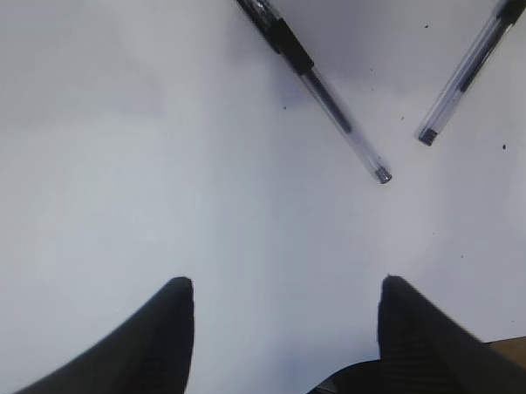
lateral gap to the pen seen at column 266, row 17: left by 1.0 centimeters
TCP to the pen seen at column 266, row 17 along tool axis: 14.4 centimeters
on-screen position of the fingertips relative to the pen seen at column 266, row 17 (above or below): below
